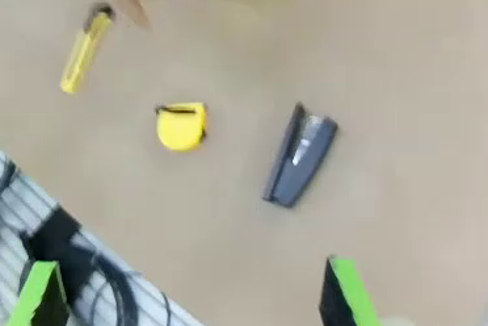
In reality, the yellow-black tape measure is 65 mm wide.
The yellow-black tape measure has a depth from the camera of 588 mm.
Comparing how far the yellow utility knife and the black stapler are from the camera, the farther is the yellow utility knife.
